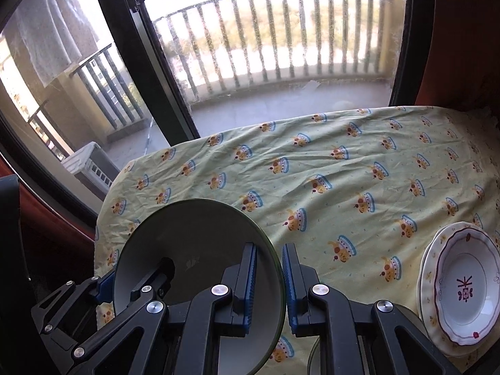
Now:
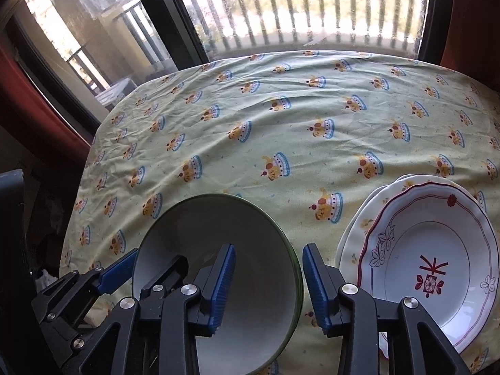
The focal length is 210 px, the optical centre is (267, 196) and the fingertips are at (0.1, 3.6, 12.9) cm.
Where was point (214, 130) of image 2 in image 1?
[267, 222]
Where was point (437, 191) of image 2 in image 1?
[460, 236]
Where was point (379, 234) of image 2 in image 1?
[439, 279]
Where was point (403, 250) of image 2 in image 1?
[446, 281]
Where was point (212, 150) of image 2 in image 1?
[278, 245]
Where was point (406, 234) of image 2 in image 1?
[446, 269]
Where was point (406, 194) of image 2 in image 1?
[446, 247]
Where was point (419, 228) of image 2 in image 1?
[452, 262]
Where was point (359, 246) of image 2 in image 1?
[429, 291]
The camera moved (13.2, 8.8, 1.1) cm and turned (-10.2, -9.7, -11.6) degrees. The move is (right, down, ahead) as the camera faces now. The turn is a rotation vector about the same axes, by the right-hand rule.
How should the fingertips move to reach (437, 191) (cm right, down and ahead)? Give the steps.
In image 1: (460, 236)
Lens distortion: too large to triangulate
Depth: about 15.6 cm
Right of the camera: about 16.5 cm
Down from the camera: about -0.5 cm
Offset = (right, down, depth) - fingertips = (16.5, -0.5, 15.6) - (0.1, 3.6, 12.9) = (16.4, -4.1, 2.7) cm
Between the fingers? no
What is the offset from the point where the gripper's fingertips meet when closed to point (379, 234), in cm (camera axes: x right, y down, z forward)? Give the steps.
In image 1: (439, 279)
Lens distortion: too large to triangulate
Depth: about 15.5 cm
Right of the camera: about 9.3 cm
Down from the camera: about 3.1 cm
Offset = (right, down, depth) - fingertips = (9.3, 3.1, 15.5) - (0.1, 3.6, 12.9) = (9.2, -0.5, 2.6) cm
Between the fingers? no
